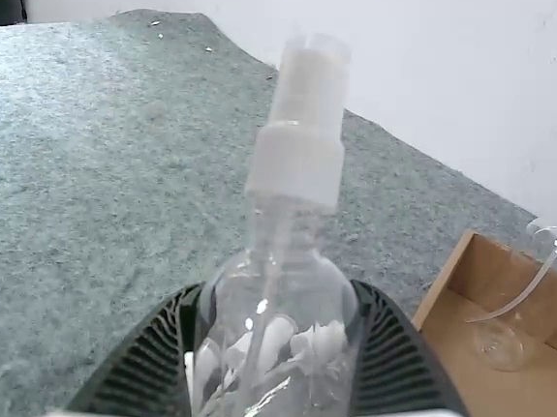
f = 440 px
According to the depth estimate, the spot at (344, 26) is 0.49 m from the camera.
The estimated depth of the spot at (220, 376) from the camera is 0.11 m.
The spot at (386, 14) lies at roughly 0.45 m from the camera.
